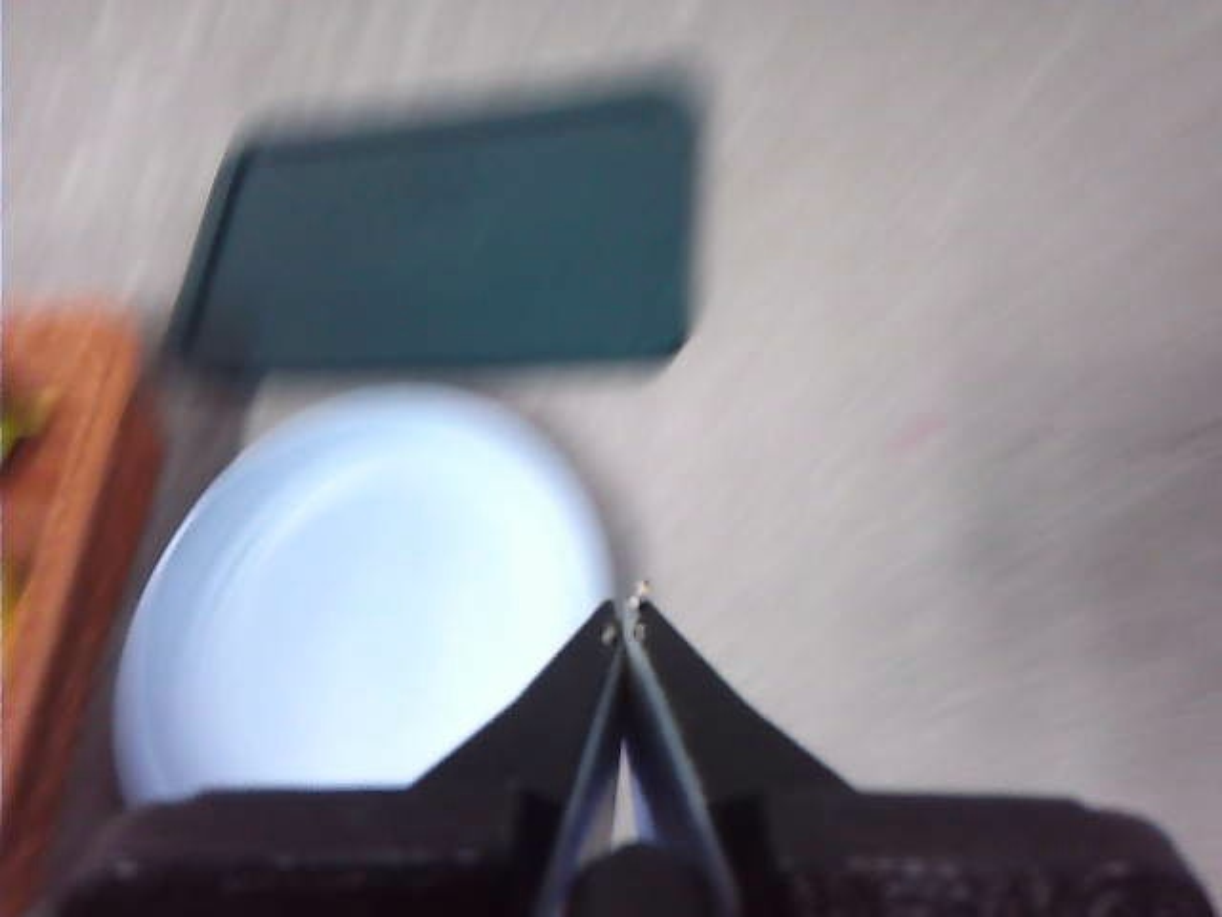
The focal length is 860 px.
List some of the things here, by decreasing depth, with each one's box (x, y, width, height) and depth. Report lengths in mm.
yellow-green object: [0, 390, 53, 70], 418 mm
dark green tray: [170, 92, 527, 281], 391 mm
white plate: [115, 386, 498, 418], 361 mm
brown wooden tray: [0, 300, 162, 617], 337 mm

